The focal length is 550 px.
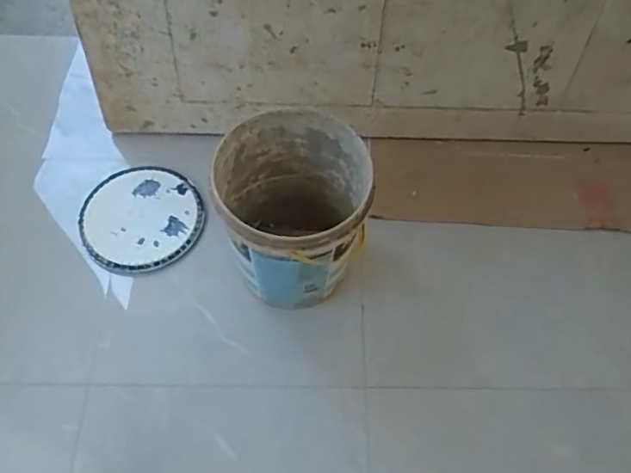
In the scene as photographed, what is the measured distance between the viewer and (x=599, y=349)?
1.289 metres

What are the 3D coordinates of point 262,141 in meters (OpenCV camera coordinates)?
(-0.112, -0.203, 1.179)

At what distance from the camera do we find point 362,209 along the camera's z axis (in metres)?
1.012

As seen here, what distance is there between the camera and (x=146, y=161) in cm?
149.8

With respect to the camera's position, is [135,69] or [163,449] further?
[135,69]

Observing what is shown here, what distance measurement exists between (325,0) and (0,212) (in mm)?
999

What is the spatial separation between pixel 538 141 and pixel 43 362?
1381 millimetres

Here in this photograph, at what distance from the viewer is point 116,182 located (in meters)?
1.448

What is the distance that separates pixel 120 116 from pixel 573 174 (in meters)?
1.243

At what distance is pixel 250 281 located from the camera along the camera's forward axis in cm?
126.3

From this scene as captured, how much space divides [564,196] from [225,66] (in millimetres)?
950

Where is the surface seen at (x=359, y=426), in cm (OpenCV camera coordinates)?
(9.4, 40.5, 117.9)

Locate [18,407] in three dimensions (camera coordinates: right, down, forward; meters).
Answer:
(-0.627, 0.360, 1.166)

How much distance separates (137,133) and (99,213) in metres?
0.264

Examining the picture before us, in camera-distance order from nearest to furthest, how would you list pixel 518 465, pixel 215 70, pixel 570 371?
pixel 518 465
pixel 570 371
pixel 215 70

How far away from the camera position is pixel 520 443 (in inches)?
45.60

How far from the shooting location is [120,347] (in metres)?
1.247

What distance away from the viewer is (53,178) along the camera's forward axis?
149.5 centimetres

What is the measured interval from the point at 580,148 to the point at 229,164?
1006mm

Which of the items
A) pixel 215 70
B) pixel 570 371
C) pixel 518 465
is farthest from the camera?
pixel 215 70

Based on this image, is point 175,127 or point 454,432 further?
point 175,127

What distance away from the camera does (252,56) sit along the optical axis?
4.483 feet

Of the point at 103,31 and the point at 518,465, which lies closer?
the point at 518,465
